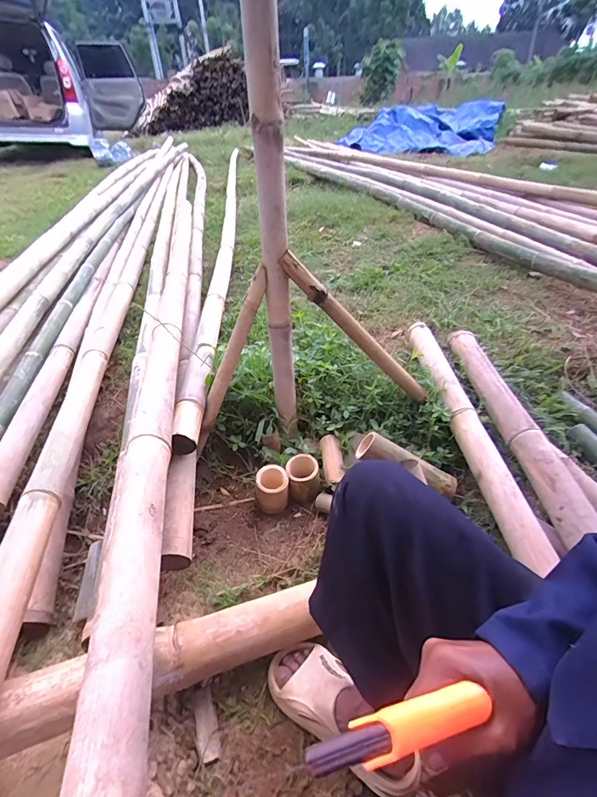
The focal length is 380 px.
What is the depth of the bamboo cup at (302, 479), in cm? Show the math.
Endpoints: (299, 453), (308, 505)
Physical size ≈ 13.1 cm
Size in the image = √((308 - 299)² + (505 - 453)²) = 53 px
Distance = focal length · physical size / size in the image = 380 · 13.1 / 53 = 93.9 cm
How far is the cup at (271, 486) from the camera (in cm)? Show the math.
Endpoints: (271, 464), (271, 515)
Physical size ≈ 12.5 cm
Size in the image = 515 - 464 = 51 px
Distance = focal length · physical size / size in the image = 380 · 12.5 / 51 = 93.1 cm
